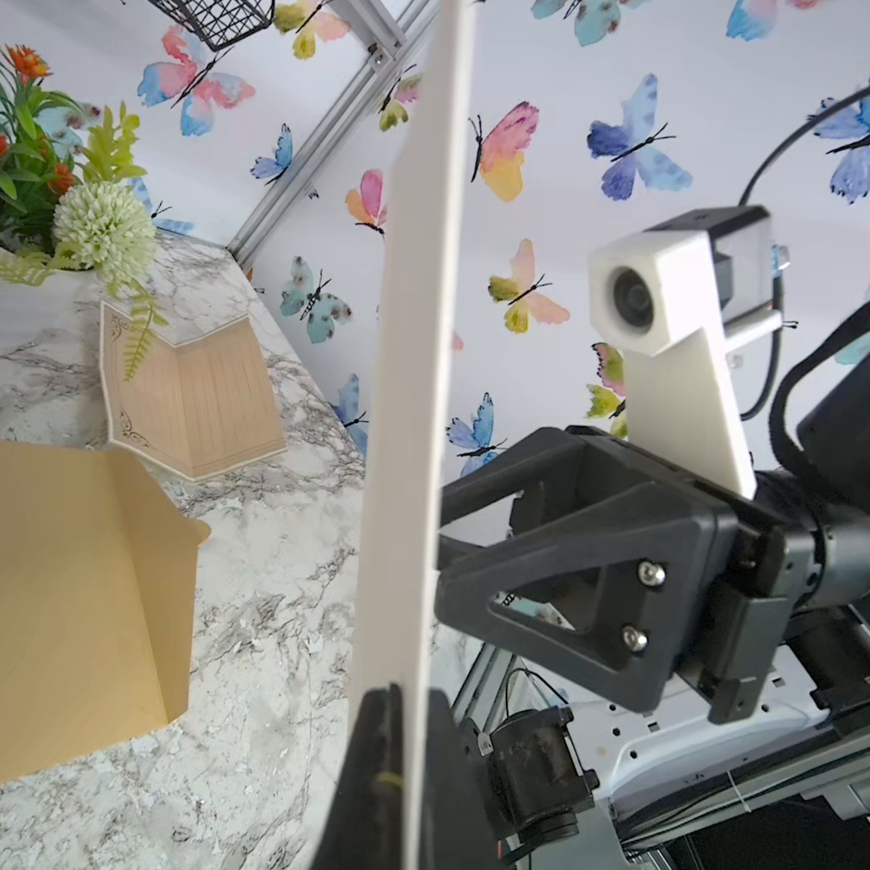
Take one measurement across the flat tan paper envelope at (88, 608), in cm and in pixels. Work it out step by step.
Actual size ≈ 22.0 cm
Edges: (77, 449), (98, 750)
Size in the image = sqrt((98 - 77)^2 + (750 - 449)^2) = 302 px
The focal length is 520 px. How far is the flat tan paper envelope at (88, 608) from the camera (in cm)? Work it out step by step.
Distance from the camera = focal length * actual size / size in the image = 520 * 22.0 / 302 = 37.9 cm
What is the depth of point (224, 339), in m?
0.613
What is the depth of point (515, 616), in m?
0.141
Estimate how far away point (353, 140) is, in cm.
83.3
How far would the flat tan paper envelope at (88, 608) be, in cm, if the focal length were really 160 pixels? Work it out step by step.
Distance from the camera = focal length * actual size / size in the image = 160 * 22.0 / 302 = 11.7 cm
